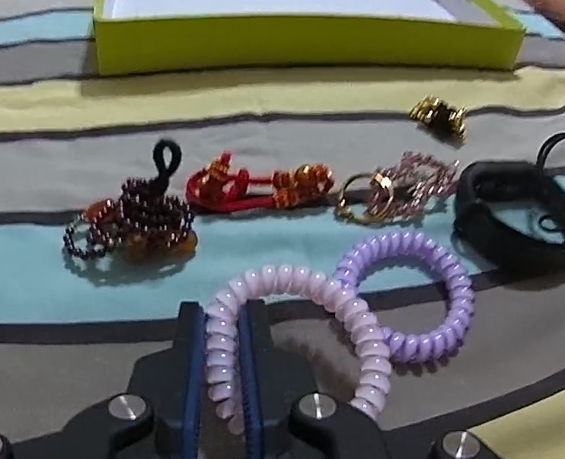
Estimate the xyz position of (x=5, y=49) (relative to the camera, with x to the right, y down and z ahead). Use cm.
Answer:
(-17.7, -11.5, 24.8)

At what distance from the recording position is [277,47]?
0.803ft

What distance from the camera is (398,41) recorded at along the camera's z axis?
25.8 cm

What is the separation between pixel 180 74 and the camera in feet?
0.788

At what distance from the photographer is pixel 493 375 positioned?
0.468 feet

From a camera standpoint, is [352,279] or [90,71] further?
[90,71]

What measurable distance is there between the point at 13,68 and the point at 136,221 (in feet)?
0.534

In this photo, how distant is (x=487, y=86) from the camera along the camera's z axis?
0.271m

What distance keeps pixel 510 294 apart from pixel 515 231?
0.025 metres

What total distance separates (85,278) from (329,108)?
0.145 meters

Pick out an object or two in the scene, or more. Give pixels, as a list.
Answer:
- pale pink coil band (287,326)
- purple coil band (409,296)

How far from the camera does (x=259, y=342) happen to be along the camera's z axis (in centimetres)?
10.0

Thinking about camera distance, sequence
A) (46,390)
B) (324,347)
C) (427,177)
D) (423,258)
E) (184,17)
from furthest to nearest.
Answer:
1. (184,17)
2. (427,177)
3. (423,258)
4. (324,347)
5. (46,390)

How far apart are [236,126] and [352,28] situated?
9.5 cm

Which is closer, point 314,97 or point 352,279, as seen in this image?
point 352,279

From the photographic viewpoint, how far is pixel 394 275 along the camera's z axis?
0.168 m

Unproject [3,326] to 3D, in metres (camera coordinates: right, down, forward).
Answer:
(-0.091, 0.034, 0.134)

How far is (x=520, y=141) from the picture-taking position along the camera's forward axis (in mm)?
238
